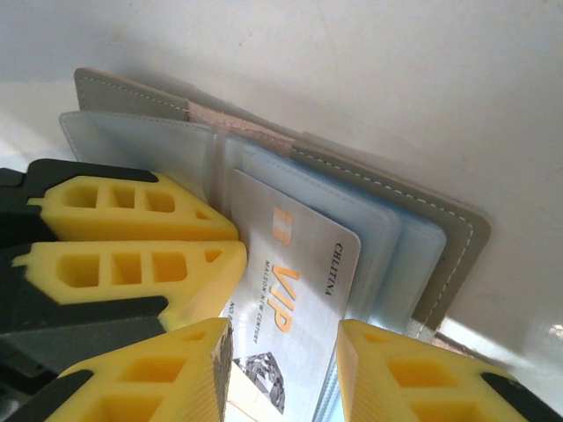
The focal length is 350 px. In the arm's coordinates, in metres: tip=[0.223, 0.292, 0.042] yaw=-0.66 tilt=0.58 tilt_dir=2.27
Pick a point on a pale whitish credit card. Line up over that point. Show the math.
Pale whitish credit card: pixel (286, 307)
Spot straight below the gripper: (319, 298)
Offset right in the image ≈ -0.014 m
Offset up in the image ≈ -0.010 m
Image right, in the arm's axes = (cos(yaw), sin(yaw)) = (cos(-0.66), sin(-0.66)) = (0.790, -0.613)
Image up, in the arm's axes = (-sin(yaw), cos(yaw)) = (0.613, 0.790)
Move = offset right × image right + offset up × image up = -0.014 × (0.790, -0.613) + (-0.010) × (0.613, 0.790) = (-0.017, 0.001) m
Target = tip + move = (0.223, 0.292) + (-0.017, 0.001) = (0.206, 0.293) m
Distance to move = √((-0.017)² + 0.001²) = 0.017 m
Already lined up (within 0.02 m)? 0.017 < 0.02, so yes
